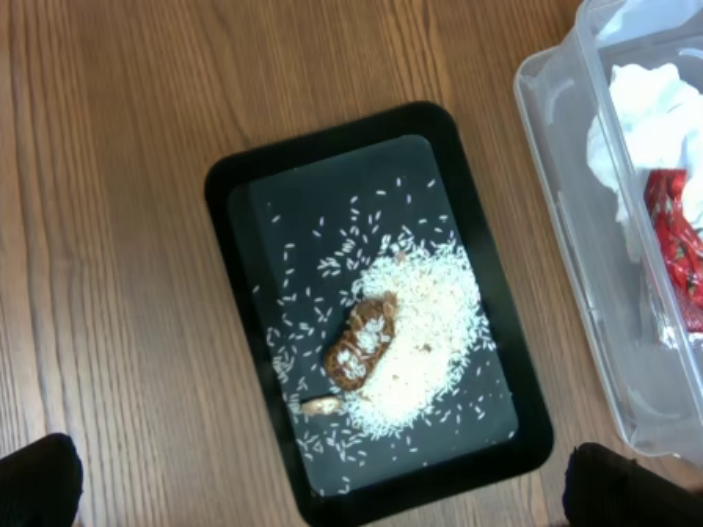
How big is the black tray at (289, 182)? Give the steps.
Actual span ≈ 28.7 cm
Edge pixels: (322, 132), (434, 499)
Apparent span = √((434 - 322)² + (499 - 132)²) = 384 px
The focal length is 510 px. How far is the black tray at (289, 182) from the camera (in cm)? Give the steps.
Depth = focal length · actual span / apparent span = 510 · 28.7 / 384 = 38.1 cm
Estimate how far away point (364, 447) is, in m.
0.39
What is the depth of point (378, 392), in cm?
38.3
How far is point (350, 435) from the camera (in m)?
0.39
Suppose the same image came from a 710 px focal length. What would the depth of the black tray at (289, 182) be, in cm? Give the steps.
Depth = focal length · actual span / apparent span = 710 · 28.7 / 384 = 53.1 cm
